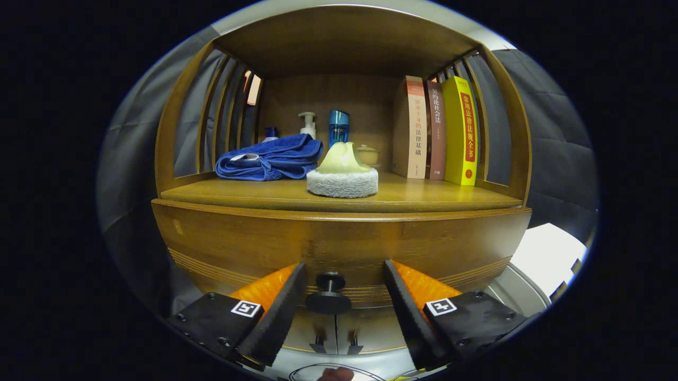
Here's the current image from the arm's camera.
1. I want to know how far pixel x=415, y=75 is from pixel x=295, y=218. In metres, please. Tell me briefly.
About 0.594 metres.
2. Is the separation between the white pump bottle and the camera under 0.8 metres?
yes
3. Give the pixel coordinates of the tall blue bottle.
x=339, y=127
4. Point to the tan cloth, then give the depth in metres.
The camera can't see the tan cloth from here.
